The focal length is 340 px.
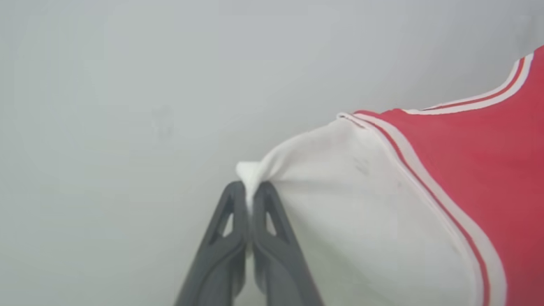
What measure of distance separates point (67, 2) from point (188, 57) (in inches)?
5.87

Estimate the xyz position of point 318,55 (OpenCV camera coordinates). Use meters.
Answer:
(0.066, -0.139, 0.490)

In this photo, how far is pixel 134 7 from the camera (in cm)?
41.5

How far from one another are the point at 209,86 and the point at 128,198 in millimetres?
177

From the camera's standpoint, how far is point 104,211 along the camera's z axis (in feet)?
1.376

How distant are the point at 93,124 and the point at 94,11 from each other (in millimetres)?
134

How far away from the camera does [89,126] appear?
396 millimetres

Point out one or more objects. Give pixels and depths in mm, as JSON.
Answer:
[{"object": "plain pale wall", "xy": [25, 66], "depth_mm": 384}]

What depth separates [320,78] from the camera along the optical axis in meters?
0.502

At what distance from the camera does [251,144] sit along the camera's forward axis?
1.588 ft

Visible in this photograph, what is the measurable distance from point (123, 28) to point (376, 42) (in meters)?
0.348

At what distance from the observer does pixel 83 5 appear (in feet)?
1.298

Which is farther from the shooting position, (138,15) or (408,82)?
(408,82)

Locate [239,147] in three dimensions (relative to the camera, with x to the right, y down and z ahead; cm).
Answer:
(-4.5, -0.9, 47.5)

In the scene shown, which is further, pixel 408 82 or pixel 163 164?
pixel 408 82

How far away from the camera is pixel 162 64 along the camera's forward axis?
426mm

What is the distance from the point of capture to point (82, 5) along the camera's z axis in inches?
15.55
